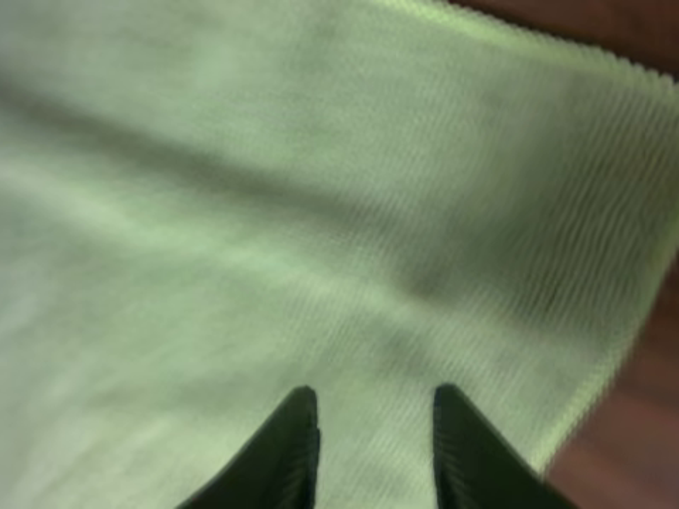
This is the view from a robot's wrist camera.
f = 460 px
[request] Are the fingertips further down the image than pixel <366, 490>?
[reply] No.
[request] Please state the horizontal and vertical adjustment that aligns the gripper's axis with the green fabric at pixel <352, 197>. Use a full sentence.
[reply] The gripper should go 5 millimeters to the left and 30 millimeters up.
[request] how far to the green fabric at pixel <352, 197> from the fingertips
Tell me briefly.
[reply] Around 65 millimeters, I'd say.
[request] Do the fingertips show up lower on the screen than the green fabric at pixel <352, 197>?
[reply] Yes.
